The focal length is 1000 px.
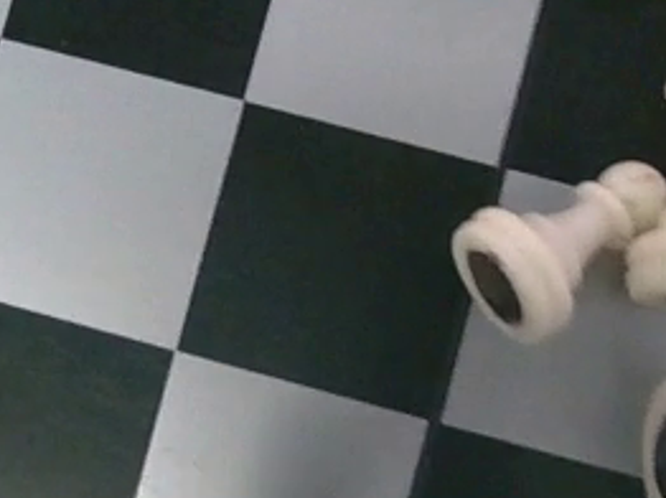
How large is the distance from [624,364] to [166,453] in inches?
2.19

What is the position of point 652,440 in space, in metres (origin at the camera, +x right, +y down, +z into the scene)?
(0.036, 0.022, 0.114)

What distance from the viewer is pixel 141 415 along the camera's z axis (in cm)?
11.9

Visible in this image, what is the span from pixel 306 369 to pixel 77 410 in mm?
28

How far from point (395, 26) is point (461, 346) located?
39 millimetres

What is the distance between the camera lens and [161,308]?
0.393 ft

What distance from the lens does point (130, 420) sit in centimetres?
11.9

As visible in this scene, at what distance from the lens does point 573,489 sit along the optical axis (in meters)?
0.12

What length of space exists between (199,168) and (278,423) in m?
0.03

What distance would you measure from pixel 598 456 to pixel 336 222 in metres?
0.04

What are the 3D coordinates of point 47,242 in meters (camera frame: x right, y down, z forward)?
(-0.035, -0.001, 0.120)

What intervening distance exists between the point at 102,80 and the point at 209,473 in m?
0.05

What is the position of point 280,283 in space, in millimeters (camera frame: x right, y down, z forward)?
(-6, 4, 120)

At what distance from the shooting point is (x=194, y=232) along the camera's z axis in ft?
0.40

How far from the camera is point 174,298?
0.12 metres

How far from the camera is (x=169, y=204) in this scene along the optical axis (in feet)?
0.40

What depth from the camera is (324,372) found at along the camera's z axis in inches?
4.69

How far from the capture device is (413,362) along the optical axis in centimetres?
11.9
